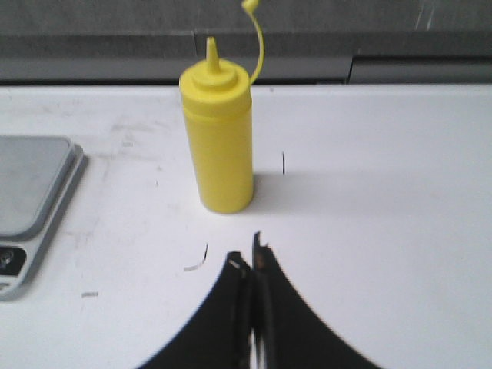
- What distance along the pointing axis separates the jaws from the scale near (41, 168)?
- The scale near (41, 168): 30.3 cm.
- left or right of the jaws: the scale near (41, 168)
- My answer: left.
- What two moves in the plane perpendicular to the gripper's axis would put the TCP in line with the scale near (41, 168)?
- Shift 23.1 cm left and 7.2 cm down.
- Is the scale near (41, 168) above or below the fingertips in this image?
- The scale near (41, 168) appears above the fingertips in the image.
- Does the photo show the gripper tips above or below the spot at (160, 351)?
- In the photo, the gripper tips are above the spot at (160, 351).
